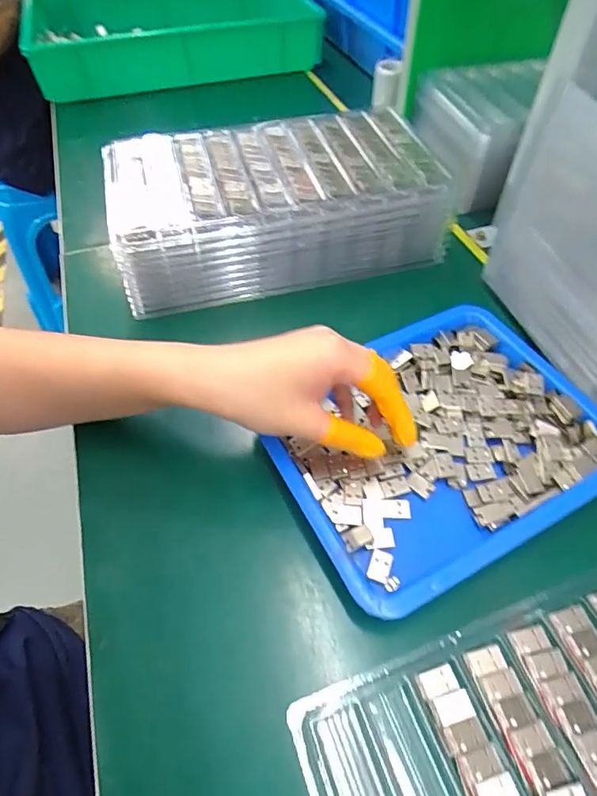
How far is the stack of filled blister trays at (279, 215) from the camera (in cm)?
46.3
